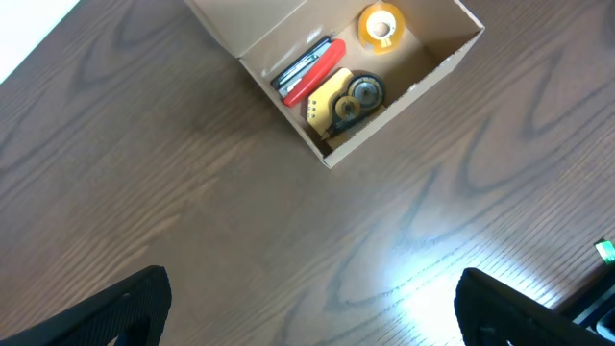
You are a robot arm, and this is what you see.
Relative to the camera, the surface at (317, 224) sits at a depth of 38.7 cm.
The image puts the surface at (149, 198) at a depth of 42.2 cm.
The surface at (55, 201) sits 44.3 cm from the camera.
The surface at (201, 98) is at a depth of 42.2 cm.
For the surface at (135, 101) versus the surface at (502, 249), the deeper object is the surface at (135, 101).
In this image, the depth of the surface at (395, 34) is roughly 37.4 cm.
In the real scene, the surface at (55, 201) and the surface at (317, 224) are separated by 38.0 cm, point to point.
